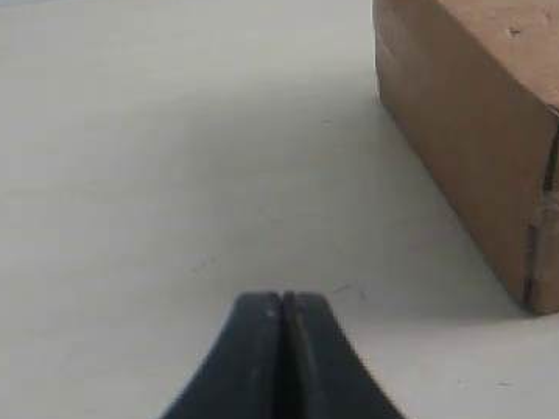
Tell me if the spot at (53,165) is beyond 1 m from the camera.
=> No.
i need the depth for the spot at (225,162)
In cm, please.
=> About 44.6 cm.
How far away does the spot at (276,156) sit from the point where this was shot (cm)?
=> About 44.7 cm.
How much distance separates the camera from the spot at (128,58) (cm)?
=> About 55.6 cm.
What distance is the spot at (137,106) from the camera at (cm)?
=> About 50.3 cm.
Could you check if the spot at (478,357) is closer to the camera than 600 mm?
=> Yes.
